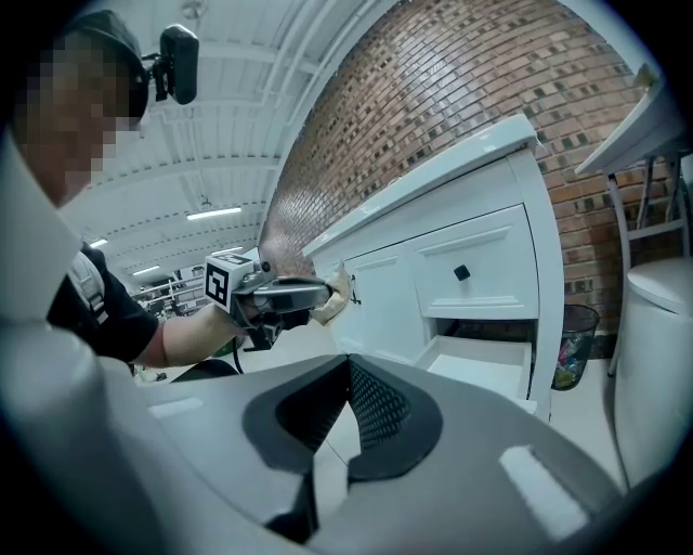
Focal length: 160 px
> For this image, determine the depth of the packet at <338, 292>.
208 millimetres.
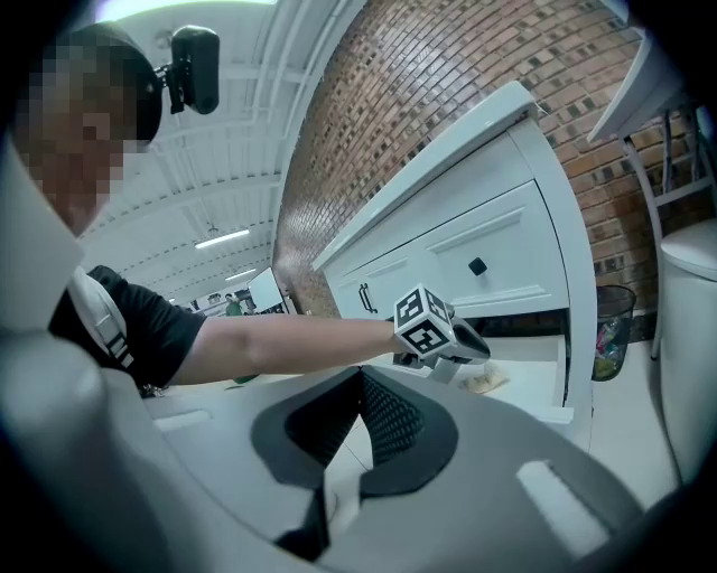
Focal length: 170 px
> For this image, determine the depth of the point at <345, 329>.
276 millimetres.
